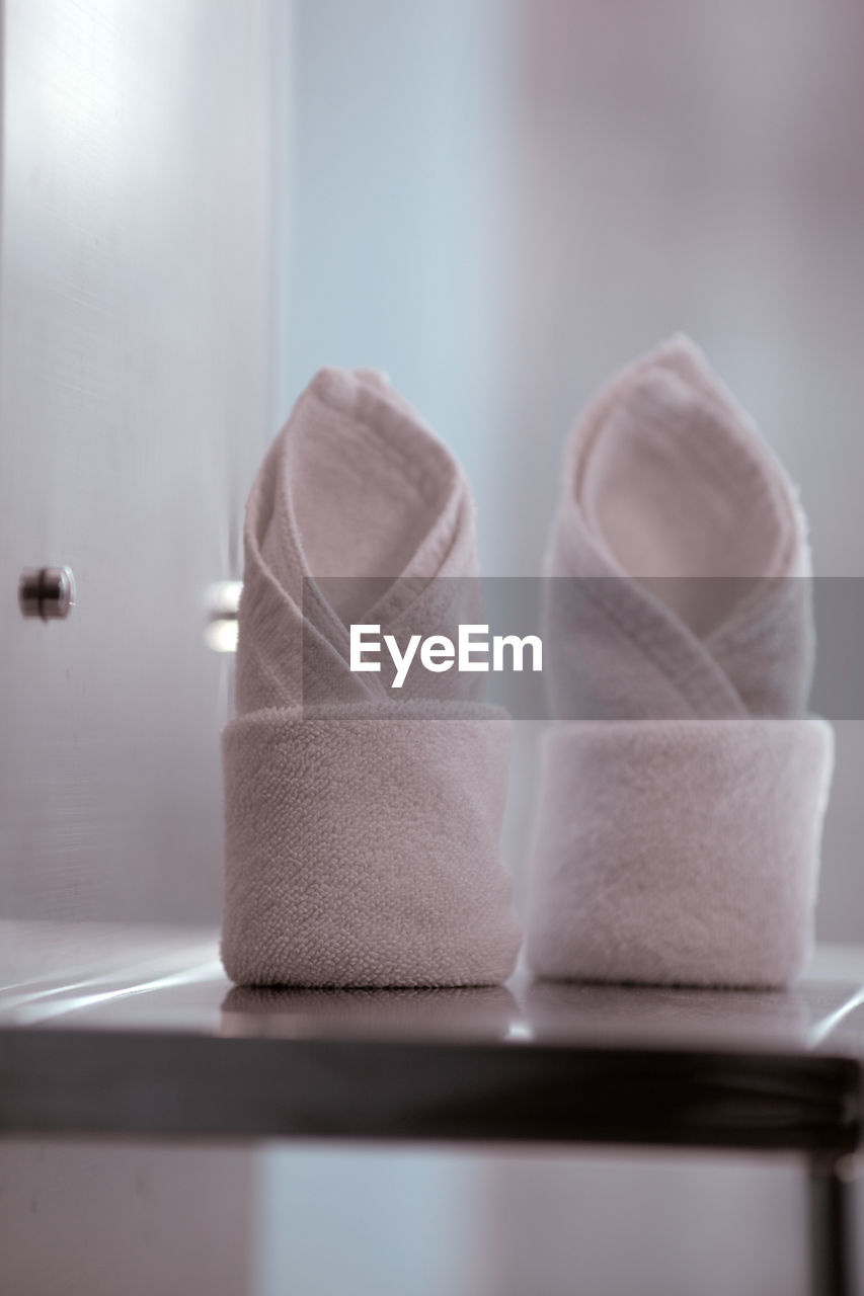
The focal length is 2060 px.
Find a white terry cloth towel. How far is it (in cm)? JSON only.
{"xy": [676, 700], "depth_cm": 57.0}
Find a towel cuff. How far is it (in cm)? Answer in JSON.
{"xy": [679, 852], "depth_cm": 56.1}
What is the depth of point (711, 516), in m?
0.613
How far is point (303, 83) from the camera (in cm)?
72.3
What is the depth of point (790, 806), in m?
0.568
